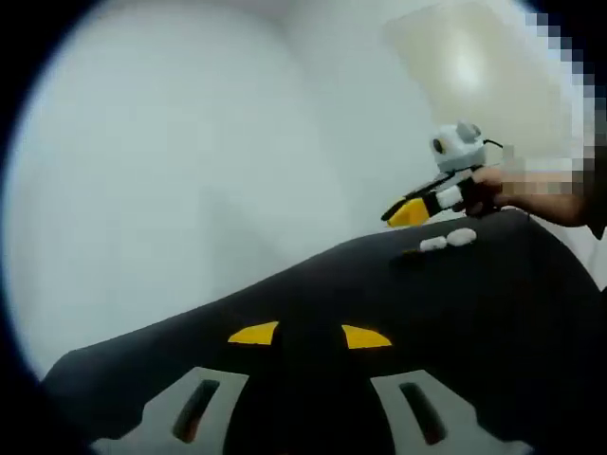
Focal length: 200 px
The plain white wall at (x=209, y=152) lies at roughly five hundred millimetres from the camera.
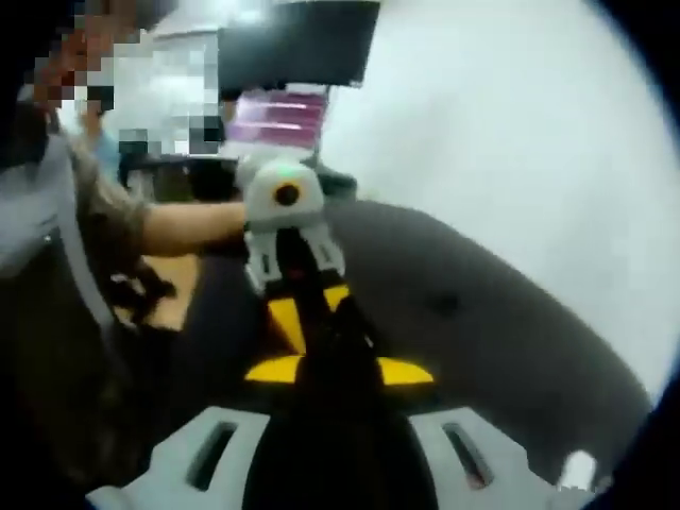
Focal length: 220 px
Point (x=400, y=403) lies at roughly sixty-six millimetres from the camera.
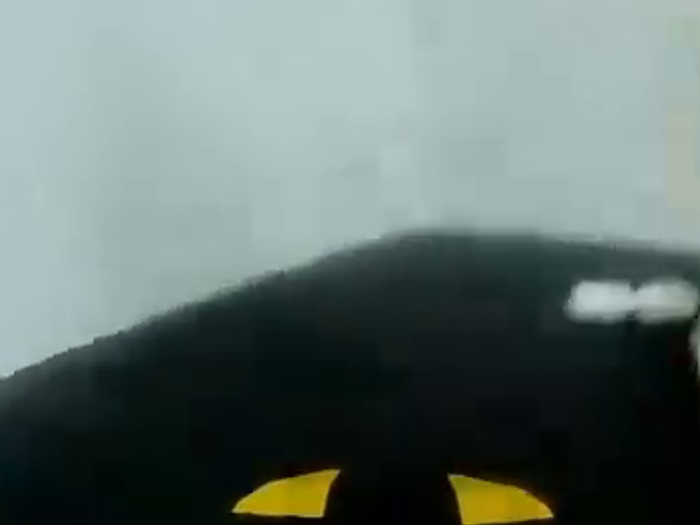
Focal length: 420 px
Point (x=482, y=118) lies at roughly seven hundred thirty-one millimetres from the camera.
